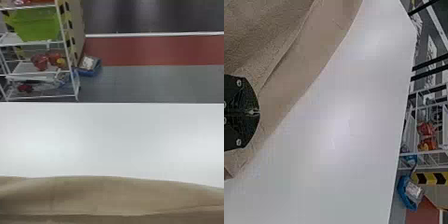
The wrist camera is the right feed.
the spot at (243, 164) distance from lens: 0.9 feet
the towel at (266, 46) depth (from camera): 1.1 feet
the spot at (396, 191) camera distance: 6.7 feet
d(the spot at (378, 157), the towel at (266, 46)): 1.2 feet
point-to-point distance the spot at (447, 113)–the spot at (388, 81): 6.2 feet
